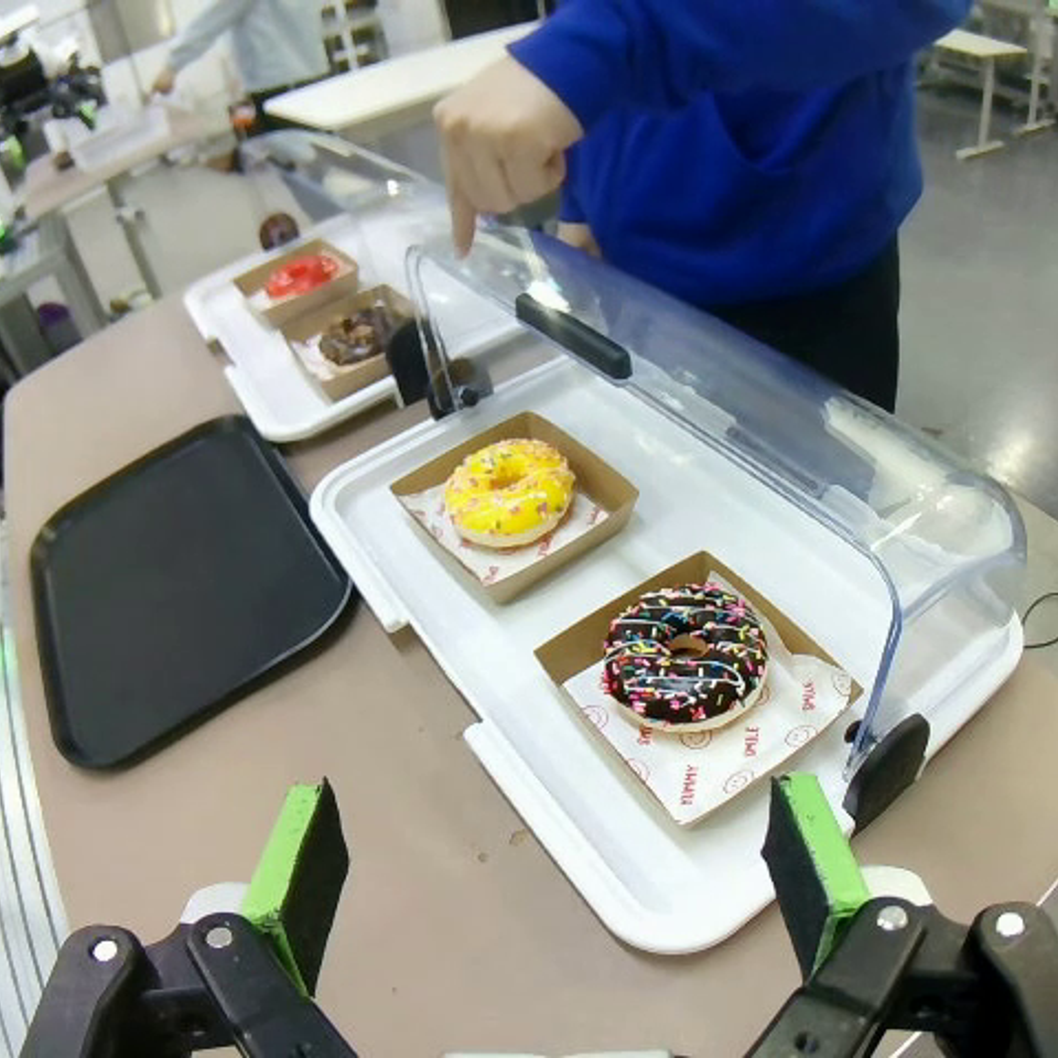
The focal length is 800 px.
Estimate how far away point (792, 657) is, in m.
0.446
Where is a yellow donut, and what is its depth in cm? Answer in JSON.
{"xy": [512, 490], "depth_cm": 55.4}
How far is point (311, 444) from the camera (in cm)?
68.2
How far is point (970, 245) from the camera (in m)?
2.492
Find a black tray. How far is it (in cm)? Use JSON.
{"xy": [186, 578], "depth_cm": 58.1}
